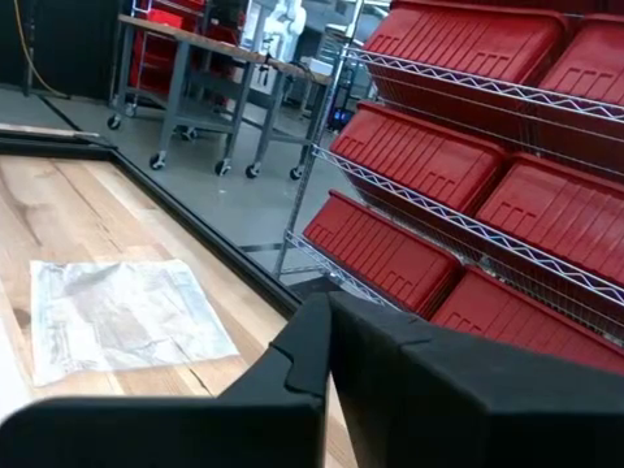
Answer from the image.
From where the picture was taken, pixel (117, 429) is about 3.5 centimeters away.
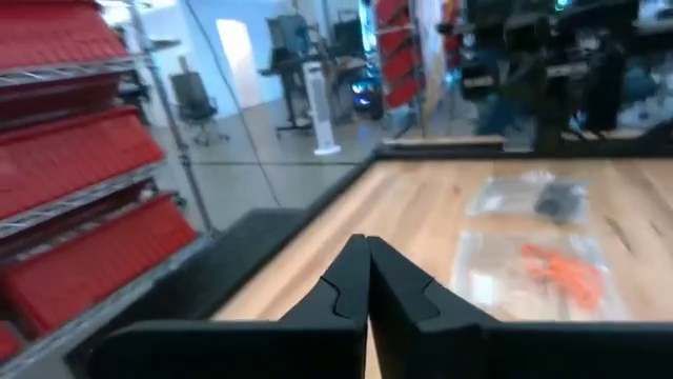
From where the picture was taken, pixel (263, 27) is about 387.8 centimeters away.
